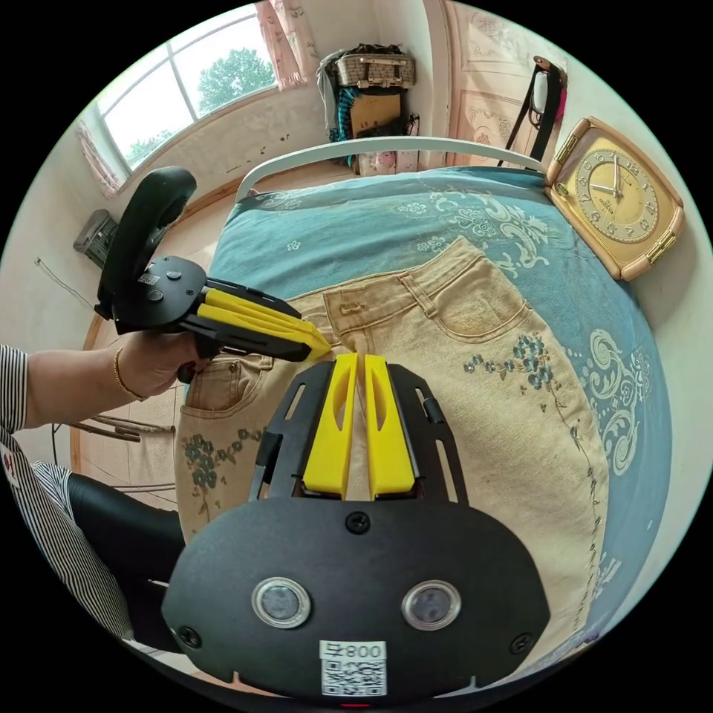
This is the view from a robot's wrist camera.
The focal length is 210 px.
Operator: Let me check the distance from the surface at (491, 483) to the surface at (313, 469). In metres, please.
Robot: 0.175 m.
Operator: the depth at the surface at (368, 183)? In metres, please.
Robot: 0.348 m.
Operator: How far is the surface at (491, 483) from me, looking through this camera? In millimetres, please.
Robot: 147 mm.
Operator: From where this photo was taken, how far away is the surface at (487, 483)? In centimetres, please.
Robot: 14.8 cm.
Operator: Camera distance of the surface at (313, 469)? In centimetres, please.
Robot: 6.4 cm.
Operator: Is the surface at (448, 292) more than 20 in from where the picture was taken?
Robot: No.
